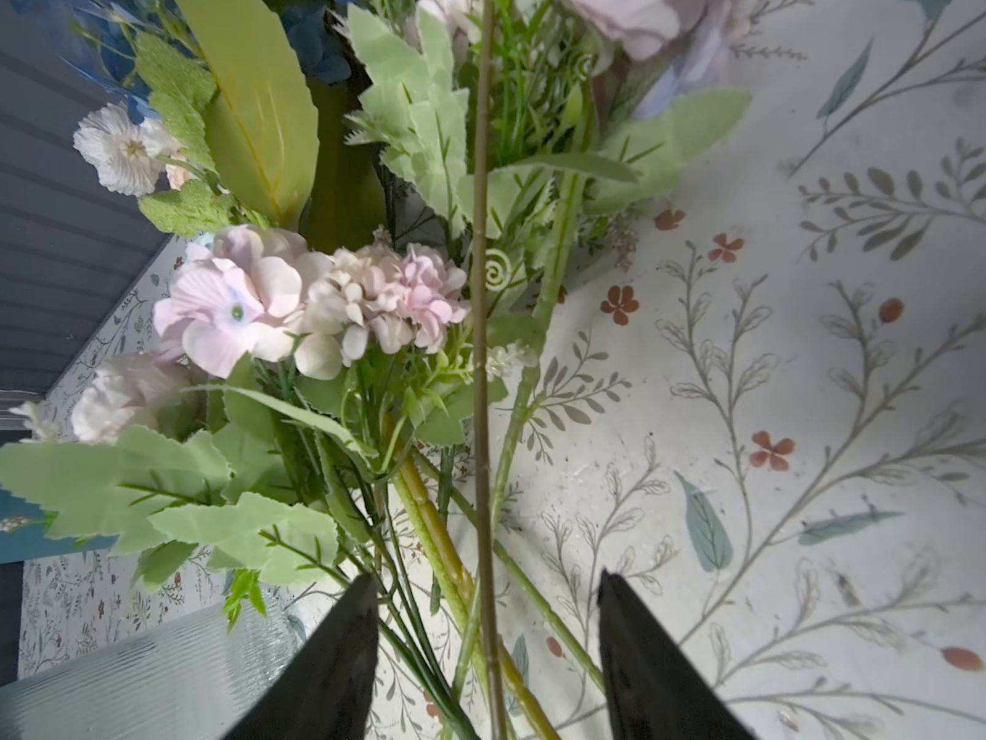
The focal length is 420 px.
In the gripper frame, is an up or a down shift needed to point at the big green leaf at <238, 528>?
down
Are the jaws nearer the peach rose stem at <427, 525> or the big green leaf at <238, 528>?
the peach rose stem
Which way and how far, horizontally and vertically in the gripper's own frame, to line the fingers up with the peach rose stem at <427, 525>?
left 2.5 cm, down 5.3 cm
